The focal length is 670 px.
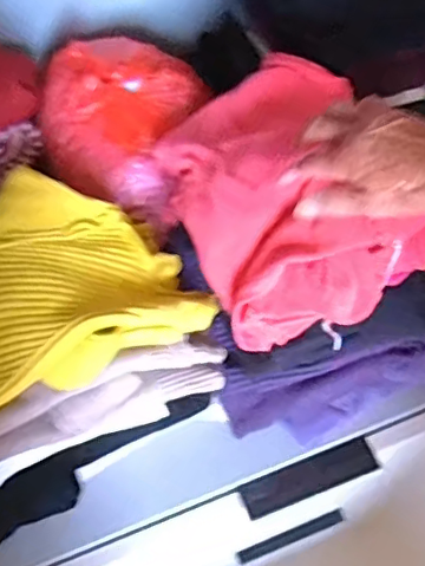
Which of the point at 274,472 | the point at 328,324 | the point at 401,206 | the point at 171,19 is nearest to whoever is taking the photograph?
the point at 401,206

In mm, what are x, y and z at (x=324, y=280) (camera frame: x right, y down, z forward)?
(88, -3, 549)

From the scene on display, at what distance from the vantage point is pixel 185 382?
64.4 centimetres

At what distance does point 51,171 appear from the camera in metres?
0.751

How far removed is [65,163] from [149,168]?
0.099 meters

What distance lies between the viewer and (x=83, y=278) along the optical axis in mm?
604

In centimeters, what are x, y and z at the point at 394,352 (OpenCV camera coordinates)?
(18.3, 6.8, 71.0)

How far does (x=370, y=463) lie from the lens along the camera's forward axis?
0.749m

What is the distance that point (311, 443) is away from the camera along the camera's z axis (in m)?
0.737

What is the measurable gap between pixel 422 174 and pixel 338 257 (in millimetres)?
131

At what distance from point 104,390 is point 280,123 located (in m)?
0.315

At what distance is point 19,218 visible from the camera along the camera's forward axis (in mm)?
604

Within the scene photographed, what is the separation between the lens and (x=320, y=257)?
0.559 m

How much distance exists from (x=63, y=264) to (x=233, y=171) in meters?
0.178

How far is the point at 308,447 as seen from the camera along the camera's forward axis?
73.8cm

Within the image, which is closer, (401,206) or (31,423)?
(401,206)

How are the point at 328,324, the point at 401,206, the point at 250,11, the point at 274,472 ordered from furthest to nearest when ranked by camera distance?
1. the point at 250,11
2. the point at 274,472
3. the point at 328,324
4. the point at 401,206

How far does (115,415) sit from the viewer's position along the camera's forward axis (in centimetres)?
62.1

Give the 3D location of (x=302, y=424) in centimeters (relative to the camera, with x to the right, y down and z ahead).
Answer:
(9.2, 14.5, 72.7)

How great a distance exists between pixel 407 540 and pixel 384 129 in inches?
43.20

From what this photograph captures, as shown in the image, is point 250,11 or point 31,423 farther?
point 250,11

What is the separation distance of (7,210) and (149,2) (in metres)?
0.478
